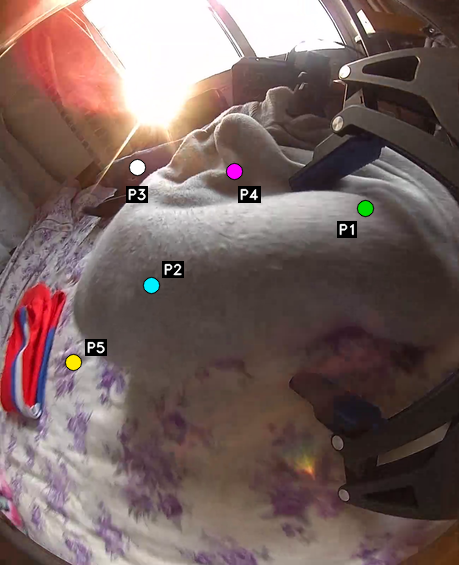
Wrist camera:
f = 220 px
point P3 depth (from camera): 39.8 cm
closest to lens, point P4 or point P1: point P1
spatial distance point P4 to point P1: 7.2 cm
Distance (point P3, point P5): 40.8 cm
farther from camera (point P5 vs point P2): point P5
